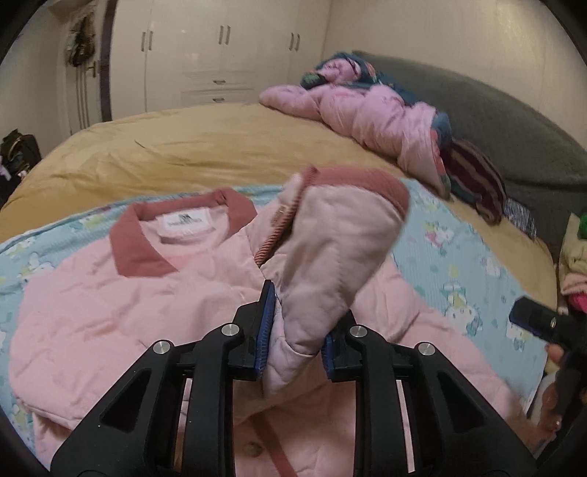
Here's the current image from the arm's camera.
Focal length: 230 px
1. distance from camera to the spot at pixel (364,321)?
Maybe 20.8 cm.
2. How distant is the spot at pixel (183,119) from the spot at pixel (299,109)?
That's roughly 63.9 cm.
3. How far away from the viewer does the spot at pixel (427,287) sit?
I'd say 31.8 cm.
